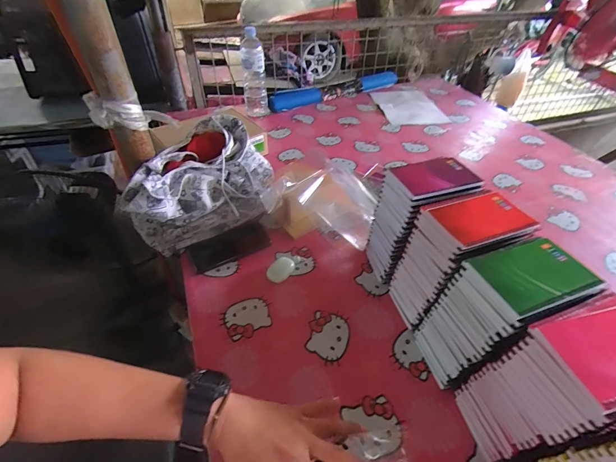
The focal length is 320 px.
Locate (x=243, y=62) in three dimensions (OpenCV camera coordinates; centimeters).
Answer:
(-20.7, -54.2, 102.5)

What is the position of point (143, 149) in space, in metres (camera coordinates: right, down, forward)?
(-0.326, -0.162, 0.632)

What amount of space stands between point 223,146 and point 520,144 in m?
0.931

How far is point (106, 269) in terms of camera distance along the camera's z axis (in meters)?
1.586

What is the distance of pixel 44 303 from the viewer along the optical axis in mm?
1498

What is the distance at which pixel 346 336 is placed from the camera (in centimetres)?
53.9

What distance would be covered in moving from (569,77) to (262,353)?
219.2 cm

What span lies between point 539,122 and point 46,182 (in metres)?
2.756

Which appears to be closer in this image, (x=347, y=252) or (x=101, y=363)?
(x=101, y=363)

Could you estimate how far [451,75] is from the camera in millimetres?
1504

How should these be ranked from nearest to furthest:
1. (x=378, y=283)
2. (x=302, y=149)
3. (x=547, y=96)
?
(x=378, y=283), (x=302, y=149), (x=547, y=96)

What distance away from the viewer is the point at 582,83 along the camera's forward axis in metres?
1.798

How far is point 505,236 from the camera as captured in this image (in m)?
0.420

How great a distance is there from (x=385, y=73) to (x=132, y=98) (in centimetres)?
112.9

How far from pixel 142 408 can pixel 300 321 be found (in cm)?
29.1

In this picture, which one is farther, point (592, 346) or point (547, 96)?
point (547, 96)

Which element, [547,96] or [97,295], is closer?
[97,295]

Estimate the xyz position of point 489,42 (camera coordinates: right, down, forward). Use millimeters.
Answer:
(836, -867, 1466)

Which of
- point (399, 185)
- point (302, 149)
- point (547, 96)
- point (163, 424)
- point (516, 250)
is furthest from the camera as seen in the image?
point (547, 96)

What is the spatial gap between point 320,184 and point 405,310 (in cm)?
32.4

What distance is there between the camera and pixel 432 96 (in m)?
1.286

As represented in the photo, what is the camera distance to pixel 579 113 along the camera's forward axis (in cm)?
200.2

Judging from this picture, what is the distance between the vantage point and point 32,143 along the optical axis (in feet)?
4.581
